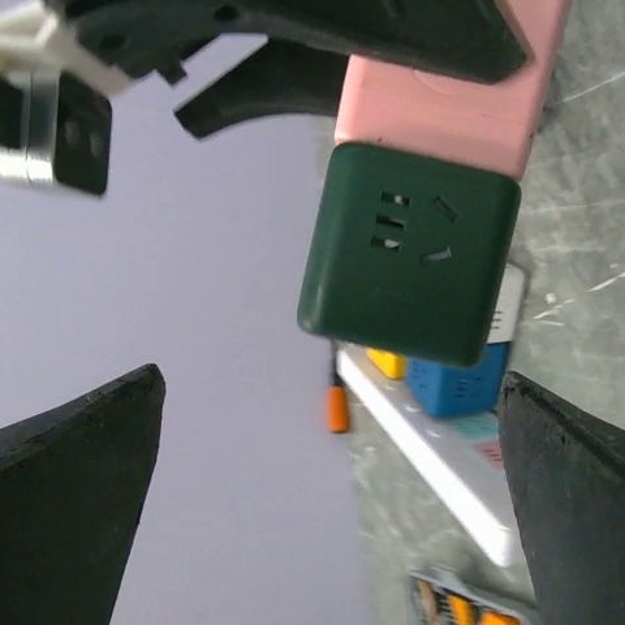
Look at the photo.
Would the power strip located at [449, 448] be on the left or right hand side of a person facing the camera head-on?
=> left
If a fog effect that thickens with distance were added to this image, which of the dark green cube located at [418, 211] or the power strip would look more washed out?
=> the power strip
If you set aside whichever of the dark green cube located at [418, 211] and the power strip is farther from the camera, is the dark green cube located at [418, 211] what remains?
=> yes
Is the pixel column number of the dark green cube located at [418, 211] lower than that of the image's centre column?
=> no
